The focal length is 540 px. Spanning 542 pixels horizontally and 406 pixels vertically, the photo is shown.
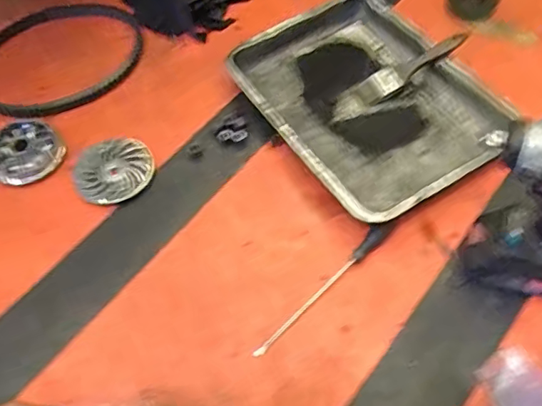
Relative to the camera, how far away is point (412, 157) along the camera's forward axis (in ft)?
2.59

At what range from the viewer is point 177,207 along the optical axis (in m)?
0.78

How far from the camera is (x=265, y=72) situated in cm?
91.6

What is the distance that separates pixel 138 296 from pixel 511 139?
0.47 metres

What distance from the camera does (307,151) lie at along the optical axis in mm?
742

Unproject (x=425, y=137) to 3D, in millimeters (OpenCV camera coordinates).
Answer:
(230, -97, 811)

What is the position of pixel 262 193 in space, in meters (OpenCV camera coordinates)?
(-0.013, -0.014, 0.766)

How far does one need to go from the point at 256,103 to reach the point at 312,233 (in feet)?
0.72

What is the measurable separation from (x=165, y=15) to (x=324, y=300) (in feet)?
2.20

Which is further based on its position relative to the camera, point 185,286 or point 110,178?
point 110,178

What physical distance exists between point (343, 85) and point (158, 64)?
304mm

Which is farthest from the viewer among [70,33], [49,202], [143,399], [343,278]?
[70,33]

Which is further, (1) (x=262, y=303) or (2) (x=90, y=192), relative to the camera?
(2) (x=90, y=192)

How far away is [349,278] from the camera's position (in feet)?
2.27

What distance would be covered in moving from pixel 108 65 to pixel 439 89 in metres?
0.58

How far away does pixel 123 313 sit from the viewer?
673 mm

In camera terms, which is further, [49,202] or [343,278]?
[49,202]

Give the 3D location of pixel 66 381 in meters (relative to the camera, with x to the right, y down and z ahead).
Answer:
(-0.241, 0.211, 0.626)

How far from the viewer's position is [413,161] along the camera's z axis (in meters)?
0.79

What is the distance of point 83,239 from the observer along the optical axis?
0.76m

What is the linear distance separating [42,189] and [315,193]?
1.327 feet

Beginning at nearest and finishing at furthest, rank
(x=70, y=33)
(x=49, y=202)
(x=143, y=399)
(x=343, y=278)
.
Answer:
(x=143, y=399), (x=343, y=278), (x=49, y=202), (x=70, y=33)

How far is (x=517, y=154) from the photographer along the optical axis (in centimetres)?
49.4
